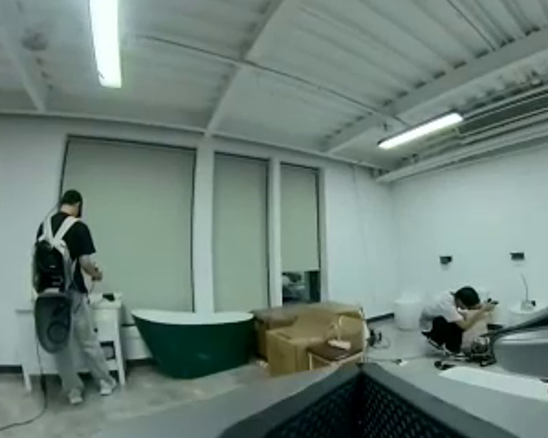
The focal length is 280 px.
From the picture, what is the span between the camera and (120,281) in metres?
3.10

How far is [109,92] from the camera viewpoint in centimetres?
284.4

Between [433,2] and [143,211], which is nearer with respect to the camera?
[433,2]

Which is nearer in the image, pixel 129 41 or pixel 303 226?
pixel 129 41

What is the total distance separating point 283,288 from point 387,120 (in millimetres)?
2622

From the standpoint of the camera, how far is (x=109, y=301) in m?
2.59

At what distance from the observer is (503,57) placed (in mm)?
1614

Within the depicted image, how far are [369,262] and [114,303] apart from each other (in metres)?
3.57

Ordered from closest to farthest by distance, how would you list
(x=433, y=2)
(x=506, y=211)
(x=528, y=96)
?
(x=433, y=2)
(x=528, y=96)
(x=506, y=211)

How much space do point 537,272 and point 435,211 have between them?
1784mm

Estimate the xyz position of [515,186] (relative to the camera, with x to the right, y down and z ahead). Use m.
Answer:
(3.031, -0.456, 2.643)

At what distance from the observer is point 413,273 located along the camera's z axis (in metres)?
4.17

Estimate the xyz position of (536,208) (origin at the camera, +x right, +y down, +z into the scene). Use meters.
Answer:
(3.141, -0.157, 2.400)

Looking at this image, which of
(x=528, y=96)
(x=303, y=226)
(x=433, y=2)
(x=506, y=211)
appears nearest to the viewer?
(x=433, y=2)

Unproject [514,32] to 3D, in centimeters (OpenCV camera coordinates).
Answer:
(179.4, -156.6, 141.9)

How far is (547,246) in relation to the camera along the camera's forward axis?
7.386 feet

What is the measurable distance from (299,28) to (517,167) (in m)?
3.10

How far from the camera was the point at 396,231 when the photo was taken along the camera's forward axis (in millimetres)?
4516

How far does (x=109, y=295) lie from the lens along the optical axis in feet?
8.92

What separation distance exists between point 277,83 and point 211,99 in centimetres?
83.0

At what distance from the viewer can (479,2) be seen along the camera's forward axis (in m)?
1.30

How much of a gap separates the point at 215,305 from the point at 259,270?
72.9cm
